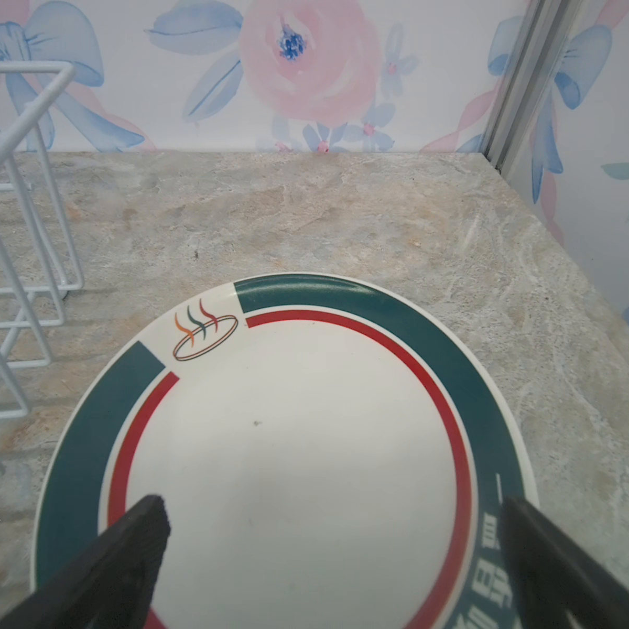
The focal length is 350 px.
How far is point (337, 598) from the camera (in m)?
0.119
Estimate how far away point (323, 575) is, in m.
0.123
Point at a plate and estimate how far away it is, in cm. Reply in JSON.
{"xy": [292, 425], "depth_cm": 15.8}
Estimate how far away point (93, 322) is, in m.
0.222
